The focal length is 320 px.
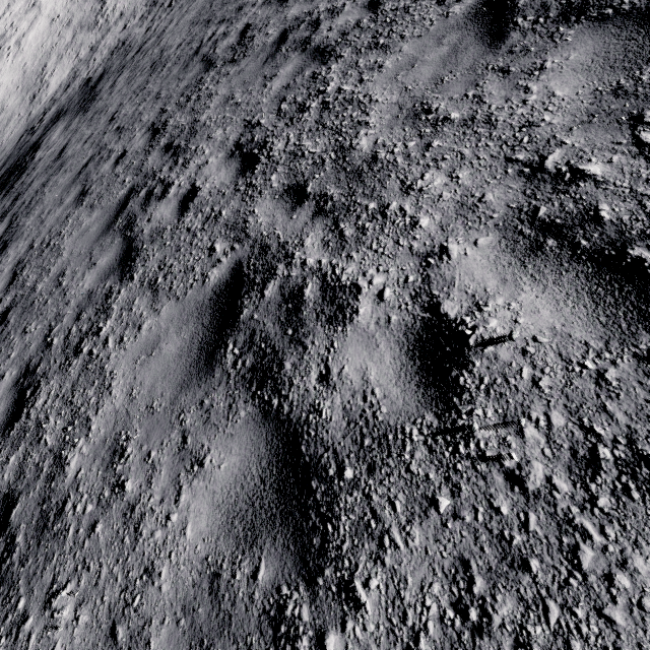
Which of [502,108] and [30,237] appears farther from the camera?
[30,237]

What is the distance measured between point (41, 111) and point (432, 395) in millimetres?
26007

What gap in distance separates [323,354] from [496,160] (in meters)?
1.95

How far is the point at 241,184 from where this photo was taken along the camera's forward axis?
4031mm

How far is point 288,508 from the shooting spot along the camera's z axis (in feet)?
6.22

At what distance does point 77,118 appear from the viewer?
1232cm

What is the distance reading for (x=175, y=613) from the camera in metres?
1.90

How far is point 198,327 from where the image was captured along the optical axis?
121 inches

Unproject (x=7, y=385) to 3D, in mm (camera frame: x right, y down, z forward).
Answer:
(-4185, 797, 4285)

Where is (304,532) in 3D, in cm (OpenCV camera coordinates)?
(-11, 115, 179)

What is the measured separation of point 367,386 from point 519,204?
1.59 meters

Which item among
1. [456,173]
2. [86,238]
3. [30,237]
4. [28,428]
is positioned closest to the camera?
[456,173]

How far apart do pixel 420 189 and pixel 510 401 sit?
5.90 ft

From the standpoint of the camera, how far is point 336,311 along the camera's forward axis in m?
2.43

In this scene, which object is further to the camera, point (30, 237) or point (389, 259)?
point (30, 237)

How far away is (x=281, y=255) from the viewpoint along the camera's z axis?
3021mm

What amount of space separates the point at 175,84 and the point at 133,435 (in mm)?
8844

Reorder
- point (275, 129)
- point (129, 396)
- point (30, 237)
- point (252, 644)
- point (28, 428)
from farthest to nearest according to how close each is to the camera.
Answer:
point (30, 237) > point (275, 129) > point (28, 428) > point (129, 396) > point (252, 644)

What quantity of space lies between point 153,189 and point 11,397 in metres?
3.53

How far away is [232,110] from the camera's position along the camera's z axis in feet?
17.7

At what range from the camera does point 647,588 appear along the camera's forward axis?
1.19 meters

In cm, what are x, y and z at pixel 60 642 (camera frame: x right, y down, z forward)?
(-174, 209, 214)
